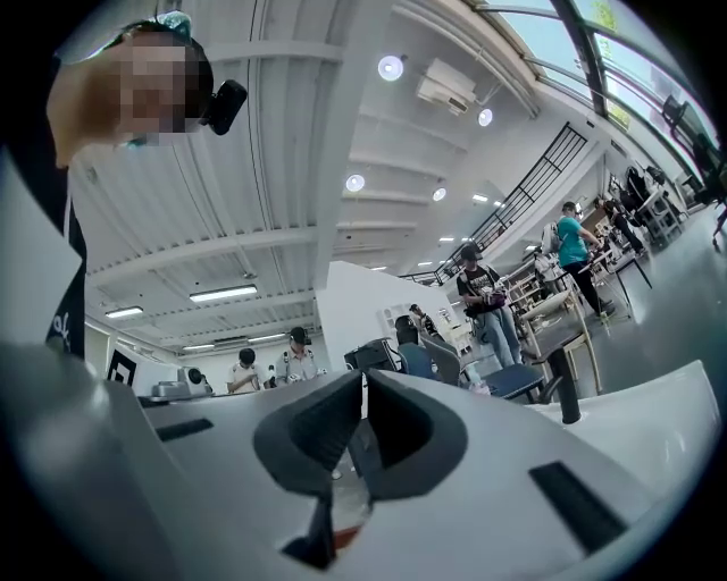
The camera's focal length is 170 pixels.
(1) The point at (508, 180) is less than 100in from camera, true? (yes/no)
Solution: no
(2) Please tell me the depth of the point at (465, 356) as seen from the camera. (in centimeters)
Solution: Roughly 380.5cm from the viewpoint.
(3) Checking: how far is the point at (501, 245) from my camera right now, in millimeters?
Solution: About 4401mm from the camera.
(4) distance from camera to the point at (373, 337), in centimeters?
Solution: Somewhere near 361.9cm.
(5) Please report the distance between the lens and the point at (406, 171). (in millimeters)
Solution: It's about 5141mm away.
